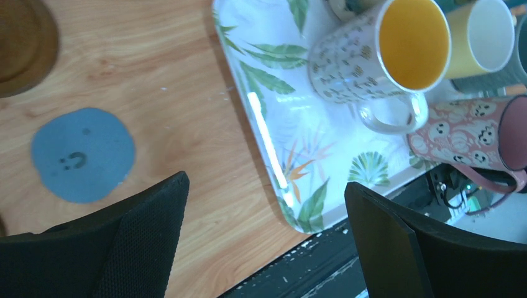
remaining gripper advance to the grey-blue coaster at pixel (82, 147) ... 8 cm
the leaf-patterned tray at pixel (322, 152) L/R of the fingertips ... right
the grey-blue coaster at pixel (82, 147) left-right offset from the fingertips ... left 18 cm
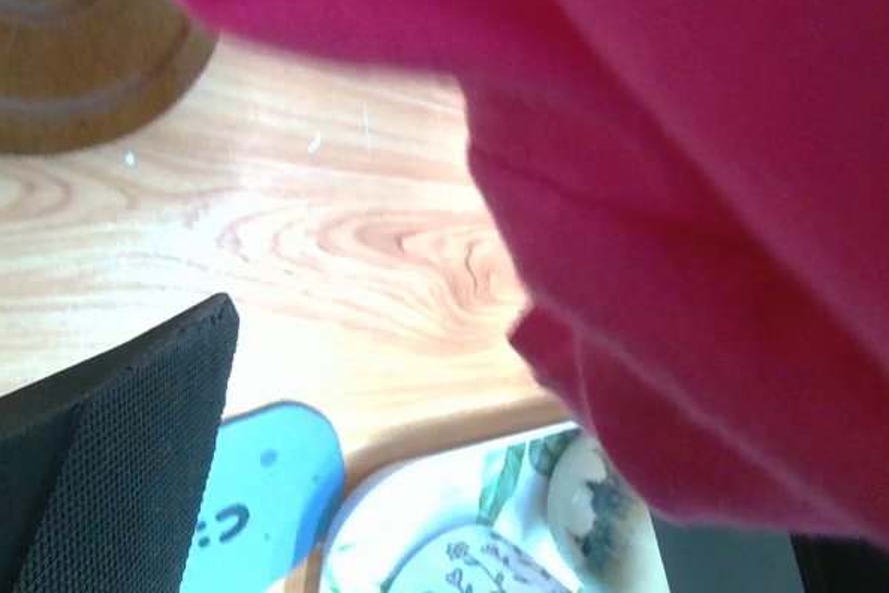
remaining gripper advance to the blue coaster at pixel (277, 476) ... 1 cm
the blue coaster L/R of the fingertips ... left
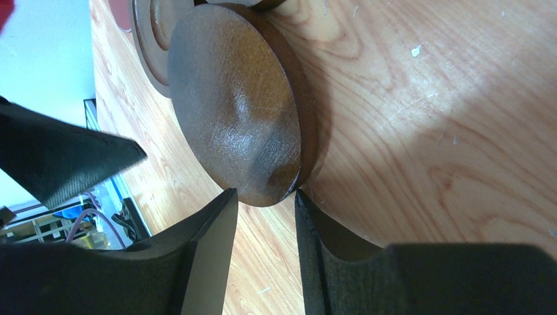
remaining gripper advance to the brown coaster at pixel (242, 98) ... 3 cm
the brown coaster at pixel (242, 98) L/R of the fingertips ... left
